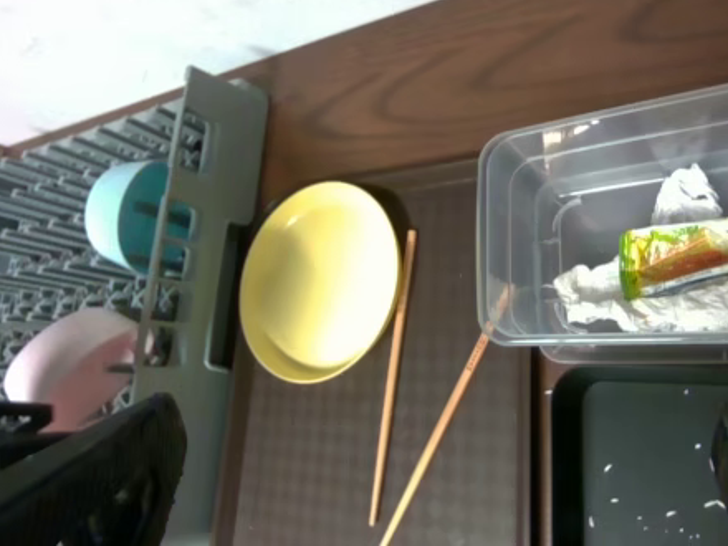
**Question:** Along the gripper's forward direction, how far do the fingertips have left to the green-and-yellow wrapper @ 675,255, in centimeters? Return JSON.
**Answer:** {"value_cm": 22.9}

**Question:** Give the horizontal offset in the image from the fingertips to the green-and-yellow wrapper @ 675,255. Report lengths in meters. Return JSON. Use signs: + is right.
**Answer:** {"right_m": 0.143}

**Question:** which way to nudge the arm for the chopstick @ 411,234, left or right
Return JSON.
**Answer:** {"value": "left"}

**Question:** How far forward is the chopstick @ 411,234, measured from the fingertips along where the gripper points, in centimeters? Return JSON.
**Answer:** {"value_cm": 35.7}

